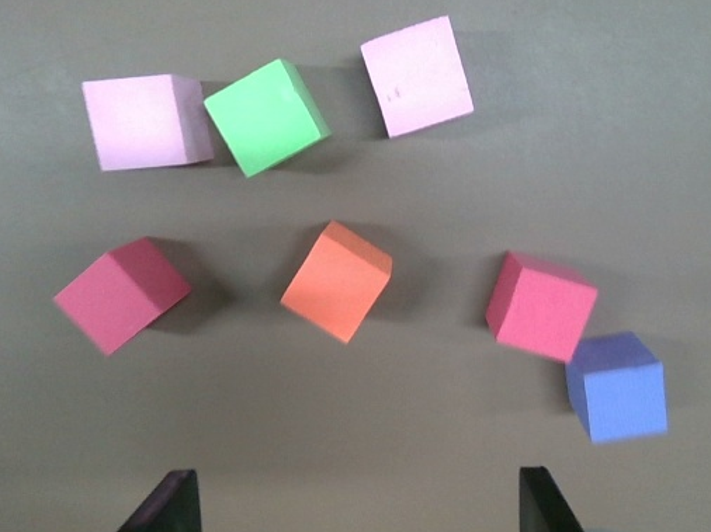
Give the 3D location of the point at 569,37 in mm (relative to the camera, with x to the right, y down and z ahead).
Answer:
(159, -170, 394)

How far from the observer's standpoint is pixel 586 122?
407mm

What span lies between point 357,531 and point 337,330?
240 millimetres

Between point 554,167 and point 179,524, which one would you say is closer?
point 179,524

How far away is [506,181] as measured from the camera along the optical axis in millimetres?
426

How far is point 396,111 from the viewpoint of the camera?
0.37 metres

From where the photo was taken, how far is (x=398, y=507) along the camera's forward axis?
1.677ft

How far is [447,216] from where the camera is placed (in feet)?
1.44

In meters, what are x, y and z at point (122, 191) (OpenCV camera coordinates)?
(-0.191, -0.061, 0.463)

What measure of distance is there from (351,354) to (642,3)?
356 mm

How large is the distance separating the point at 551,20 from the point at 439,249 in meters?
0.19

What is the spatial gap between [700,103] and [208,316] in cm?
43.3

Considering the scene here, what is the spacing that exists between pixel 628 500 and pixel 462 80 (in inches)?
16.08

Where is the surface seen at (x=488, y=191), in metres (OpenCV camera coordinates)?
(0.106, -0.059, 0.429)

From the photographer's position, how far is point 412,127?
368mm

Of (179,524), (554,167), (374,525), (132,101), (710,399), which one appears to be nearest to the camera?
(179,524)

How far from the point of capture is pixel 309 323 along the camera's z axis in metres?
0.47

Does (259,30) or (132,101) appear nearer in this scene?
(132,101)

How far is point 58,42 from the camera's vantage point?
0.44m

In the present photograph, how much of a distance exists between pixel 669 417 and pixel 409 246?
27.9cm

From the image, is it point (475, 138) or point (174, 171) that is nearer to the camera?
point (475, 138)

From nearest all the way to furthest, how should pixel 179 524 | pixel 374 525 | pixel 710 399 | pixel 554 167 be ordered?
pixel 179 524 → pixel 554 167 → pixel 710 399 → pixel 374 525

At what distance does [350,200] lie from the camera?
44.4cm
